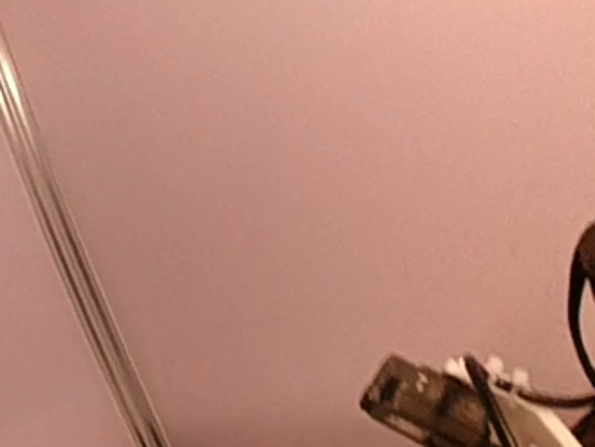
Question: distance between the spot at pixel (x=246, y=84) and the spot at pixel (x=239, y=344)?
(A) 22cm (B) 44cm (C) 31cm
Answer: (C) 31cm

Question: How distant is the spot at pixel (x=586, y=8) from the spot at pixel (x=37, y=53)?
(A) 16cm (B) 32cm (C) 122cm (D) 62cm
Answer: (D) 62cm

Question: Estimate the distance from the camera to the spot at pixel (x=586, y=8).
(A) 48cm (B) 131cm (C) 79cm (D) 218cm
Answer: (A) 48cm

Question: Estimate depth: the spot at pixel (x=223, y=285).
(A) 71cm (B) 29cm (C) 45cm
Answer: (A) 71cm

Question: Give the depth of the spot at pixel (x=125, y=22) relative to the camera.
(A) 133cm (B) 65cm
Answer: (B) 65cm

Question: what is the distance from camera to the spot at pixel (x=239, y=344) minus the distance to the spot at pixel (x=246, y=84)
(A) 11cm (B) 6cm
Answer: (A) 11cm

Question: Measure the spot at pixel (x=223, y=285) to the spot at pixel (x=396, y=147), straight line.
(A) 54cm (B) 108cm (C) 220cm (D) 26cm
Answer: (D) 26cm

